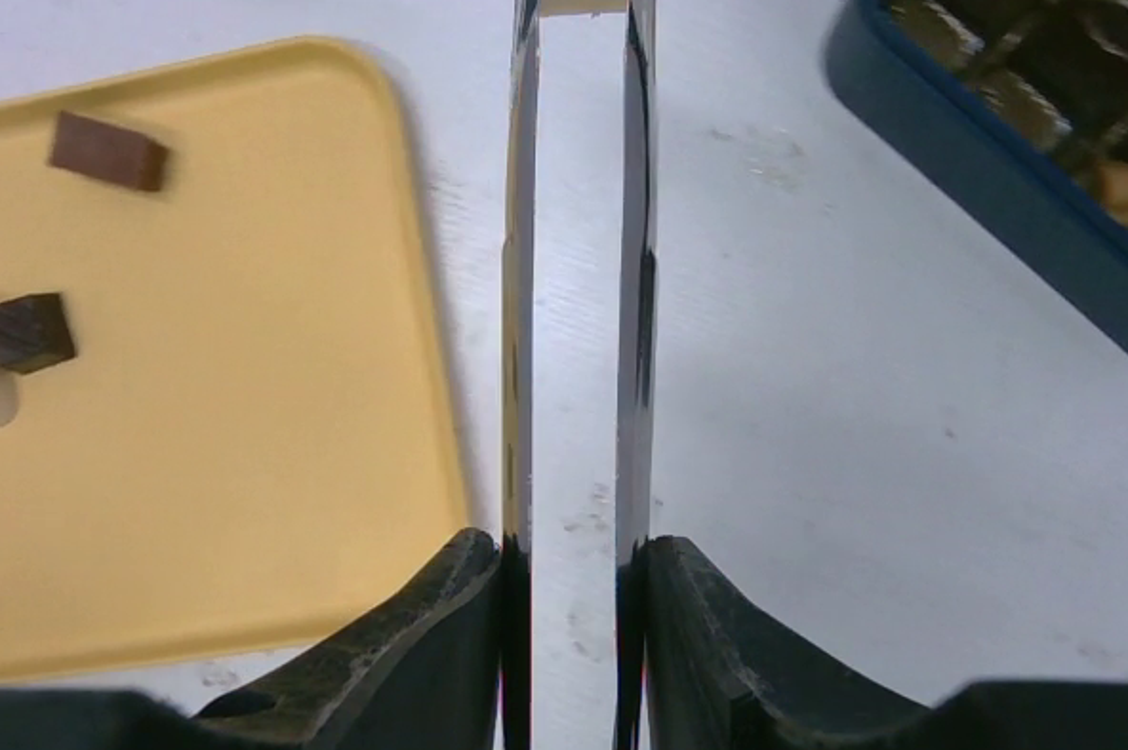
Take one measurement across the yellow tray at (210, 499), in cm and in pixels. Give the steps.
Actual size ≈ 22.5 cm
Opposite edges: (48, 93), (137, 663)
Size in pixels = √((137 − 48)² + (663 − 93)²) = 577 px
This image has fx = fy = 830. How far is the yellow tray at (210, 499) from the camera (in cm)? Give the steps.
Distance = focal length × actual size / size in pixels = 830 × 22.5 / 577 = 32.4 cm
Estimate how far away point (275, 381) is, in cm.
31.9
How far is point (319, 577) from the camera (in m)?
0.32
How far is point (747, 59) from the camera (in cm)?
29.6
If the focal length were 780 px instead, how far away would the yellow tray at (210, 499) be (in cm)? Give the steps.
Distance = focal length × actual size / size in pixels = 780 × 22.5 / 577 = 30.4 cm
